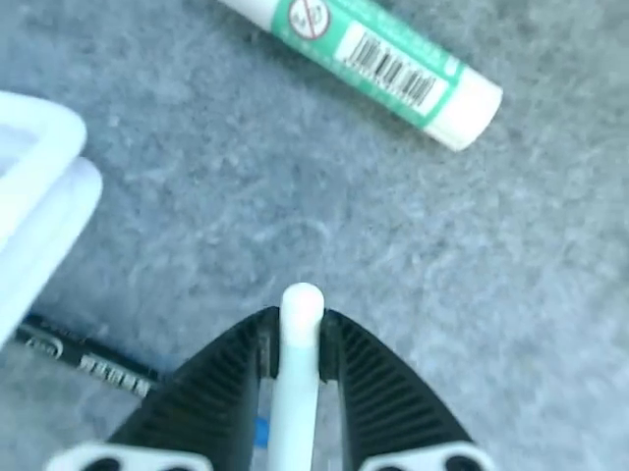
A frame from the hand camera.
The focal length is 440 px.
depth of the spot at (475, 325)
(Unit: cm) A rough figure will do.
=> The camera is 15 centimetres from the spot at (475, 325).
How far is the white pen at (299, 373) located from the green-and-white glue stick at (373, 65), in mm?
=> Just about 85 millimetres.
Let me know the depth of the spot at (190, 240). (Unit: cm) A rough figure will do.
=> It's roughly 15 centimetres from the lens.
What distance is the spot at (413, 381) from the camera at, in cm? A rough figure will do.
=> That's 10 centimetres.
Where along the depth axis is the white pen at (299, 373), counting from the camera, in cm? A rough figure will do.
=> It's roughly 12 centimetres from the lens.
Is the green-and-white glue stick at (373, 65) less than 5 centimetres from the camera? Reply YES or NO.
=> NO
